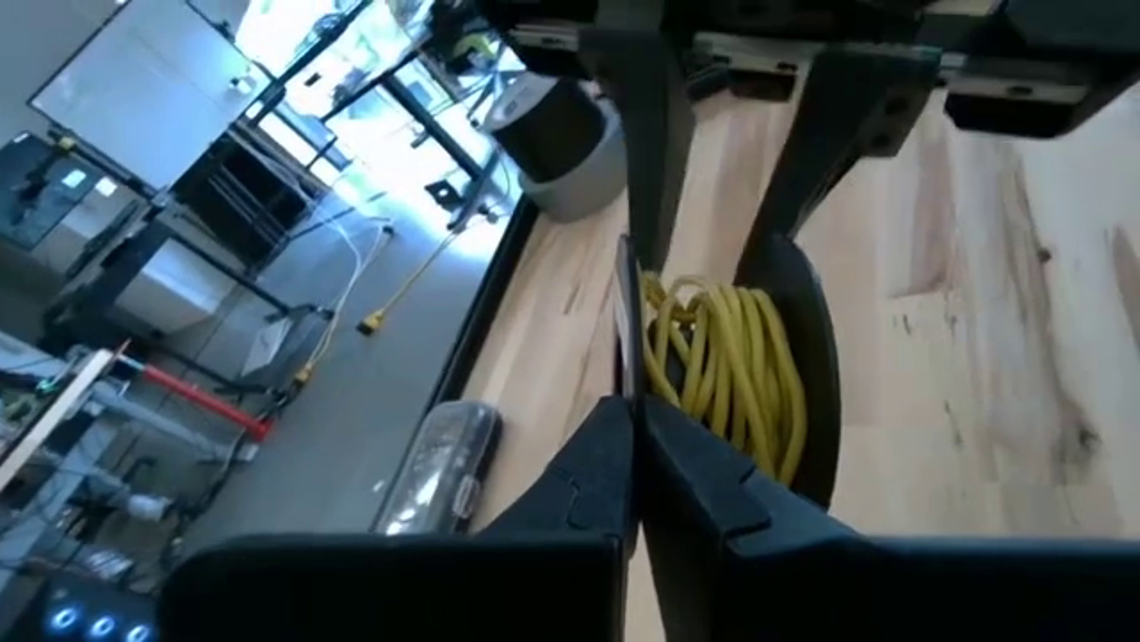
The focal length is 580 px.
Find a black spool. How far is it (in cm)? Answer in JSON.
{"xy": [544, 118], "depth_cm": 56.6}
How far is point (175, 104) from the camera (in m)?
3.62
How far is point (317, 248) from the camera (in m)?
4.33
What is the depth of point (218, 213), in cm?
419.8
